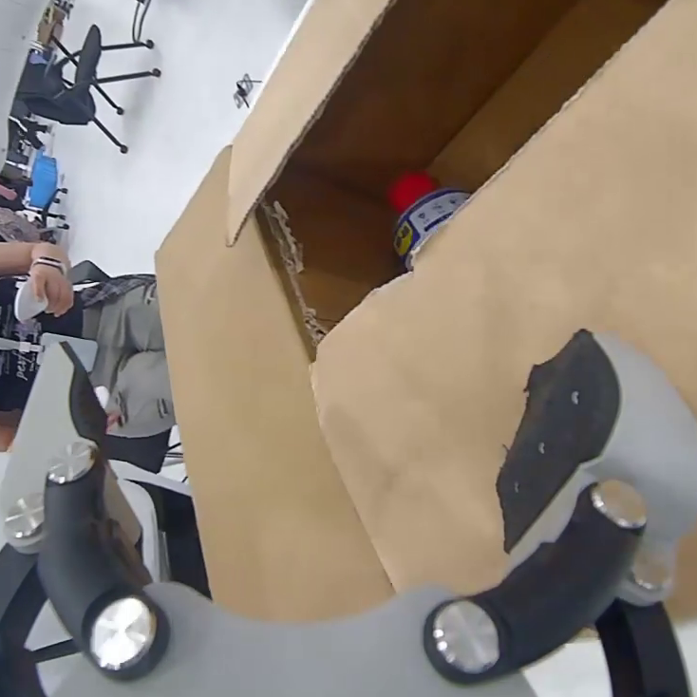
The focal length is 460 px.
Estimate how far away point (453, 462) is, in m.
0.144
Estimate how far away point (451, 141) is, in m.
0.348
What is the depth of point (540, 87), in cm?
29.3
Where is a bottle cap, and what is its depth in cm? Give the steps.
Pixel: (410, 190)
Edges: (390, 202), (428, 175)
Span in pixels = sqrt((428 - 390)^2 + (202 - 175)^2) = 47 px
Actual span ≈ 3.3 cm
Depth = focal length * actual span / span in pixels = 460 * 3.3 / 47 = 32.3 cm
